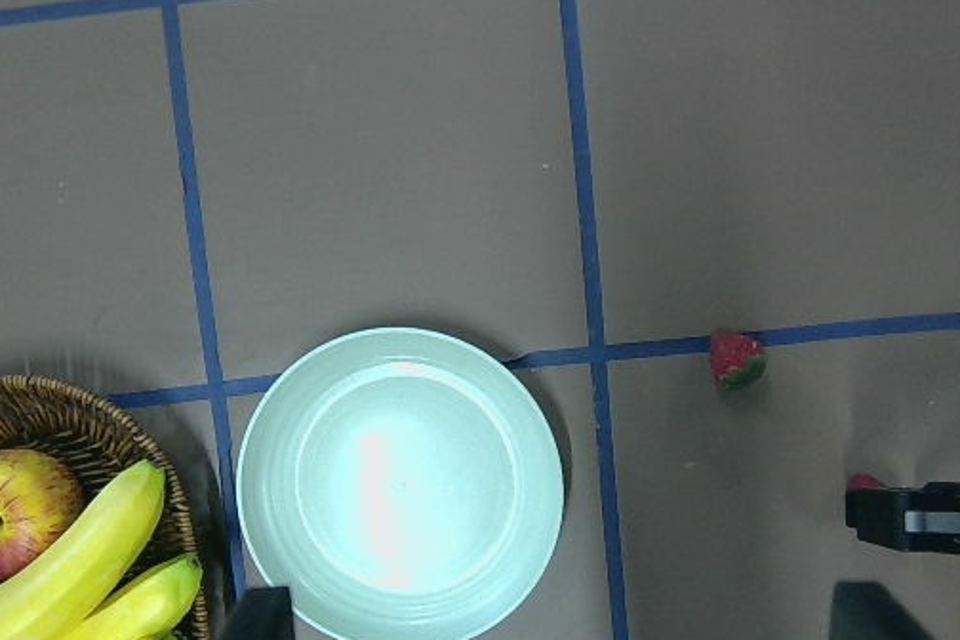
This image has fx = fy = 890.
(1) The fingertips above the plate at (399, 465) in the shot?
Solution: no
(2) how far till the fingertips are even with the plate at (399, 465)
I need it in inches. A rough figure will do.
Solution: 15 inches
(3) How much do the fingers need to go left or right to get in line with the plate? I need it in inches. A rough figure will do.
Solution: left: 3 inches
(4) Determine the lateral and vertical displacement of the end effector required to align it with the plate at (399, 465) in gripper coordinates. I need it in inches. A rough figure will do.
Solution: left: 3 inches; down: 4 inches
